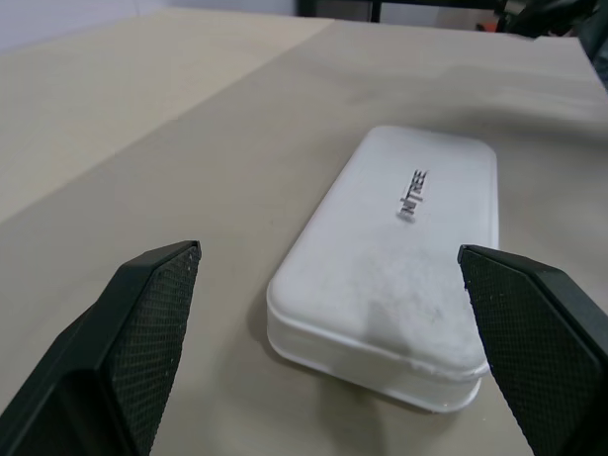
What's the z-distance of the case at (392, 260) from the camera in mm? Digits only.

157

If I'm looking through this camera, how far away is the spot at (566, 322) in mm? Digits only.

63

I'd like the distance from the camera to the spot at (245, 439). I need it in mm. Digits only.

125

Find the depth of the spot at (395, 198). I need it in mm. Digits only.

197

